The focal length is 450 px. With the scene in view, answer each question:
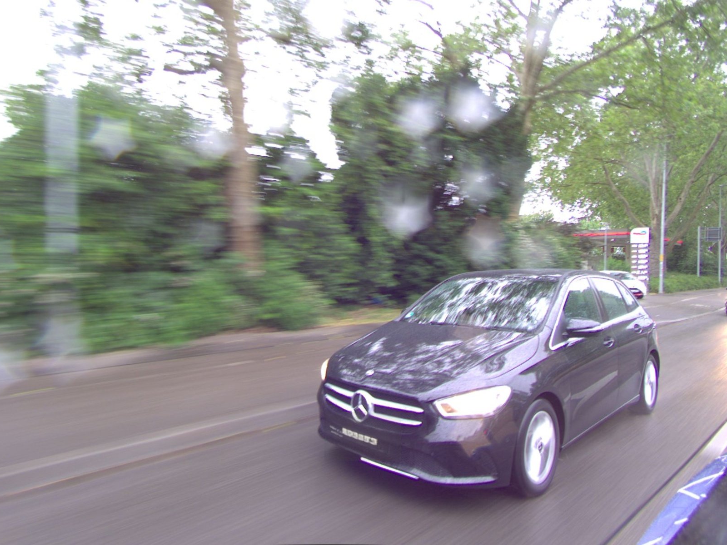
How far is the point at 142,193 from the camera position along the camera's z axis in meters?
8.20

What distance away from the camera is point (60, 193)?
647cm

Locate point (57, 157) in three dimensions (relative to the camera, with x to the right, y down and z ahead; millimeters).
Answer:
(-4608, -1658, 6463)

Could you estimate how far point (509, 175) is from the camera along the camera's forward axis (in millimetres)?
14547

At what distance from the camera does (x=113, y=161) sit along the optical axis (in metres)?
7.14

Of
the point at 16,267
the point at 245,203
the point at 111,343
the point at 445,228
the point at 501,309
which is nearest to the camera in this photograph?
the point at 501,309

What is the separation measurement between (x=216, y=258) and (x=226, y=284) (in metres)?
1.63

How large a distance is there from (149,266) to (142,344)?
265cm

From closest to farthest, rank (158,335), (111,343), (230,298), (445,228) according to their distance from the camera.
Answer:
(111,343) → (158,335) → (230,298) → (445,228)

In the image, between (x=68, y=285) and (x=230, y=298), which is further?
(x=230, y=298)

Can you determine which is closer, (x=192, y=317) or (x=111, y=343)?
(x=111, y=343)

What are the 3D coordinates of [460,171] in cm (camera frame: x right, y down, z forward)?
(277, -278, 1314)

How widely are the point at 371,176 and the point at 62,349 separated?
8060 mm

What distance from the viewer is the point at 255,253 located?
393 inches

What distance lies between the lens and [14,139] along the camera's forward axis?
21.8ft

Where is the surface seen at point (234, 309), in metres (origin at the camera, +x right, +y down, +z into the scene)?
(-2.60, 0.72, 8.95)

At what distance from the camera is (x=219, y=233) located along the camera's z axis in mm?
10996

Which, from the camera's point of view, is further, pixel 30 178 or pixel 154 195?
pixel 154 195

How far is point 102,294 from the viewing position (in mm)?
7093

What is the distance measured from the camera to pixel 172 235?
8.88 meters

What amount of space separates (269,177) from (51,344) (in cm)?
584

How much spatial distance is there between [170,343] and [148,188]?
2993mm

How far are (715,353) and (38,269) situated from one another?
1161 centimetres
